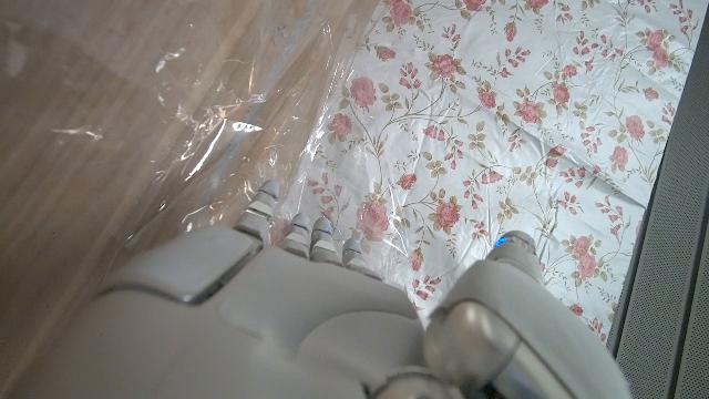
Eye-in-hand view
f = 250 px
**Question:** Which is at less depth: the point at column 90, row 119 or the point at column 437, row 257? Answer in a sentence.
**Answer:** That would be the point at column 90, row 119.

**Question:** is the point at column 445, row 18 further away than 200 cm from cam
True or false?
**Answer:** False

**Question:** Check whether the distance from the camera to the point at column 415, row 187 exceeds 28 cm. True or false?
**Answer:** True

